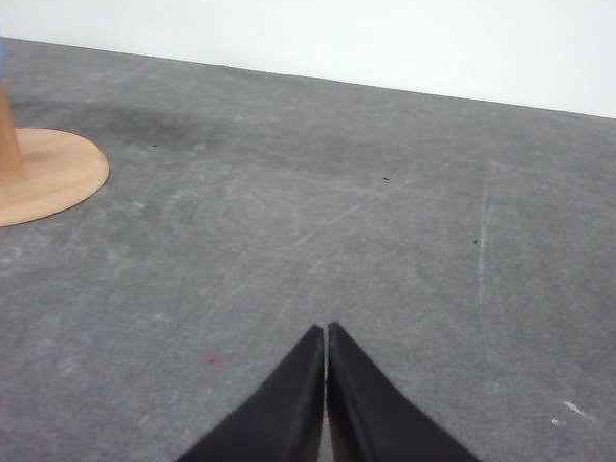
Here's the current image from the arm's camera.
Would you say pixel (93, 173) lies more than 540 mm from where the camera is?
=> No
Need depth of pixel (477, 363) from the camera. Use a full sentence.
=> By my estimate, pixel (477, 363) is 271 mm from the camera.
Depth reading at pixel (461, 66)? Use a full sentence.
=> Seen from the camera, pixel (461, 66) lies at a depth of 664 mm.
Need depth of pixel (210, 18) from the camera. Use a full sentence.
=> The distance between the lens and pixel (210, 18) is 676 mm.
Okay, pixel (341, 220) versus pixel (512, 295): which one's closer to the camera? Use a full sentence.
=> Of pixel (341, 220) and pixel (512, 295), the lower depth value goes to pixel (512, 295).
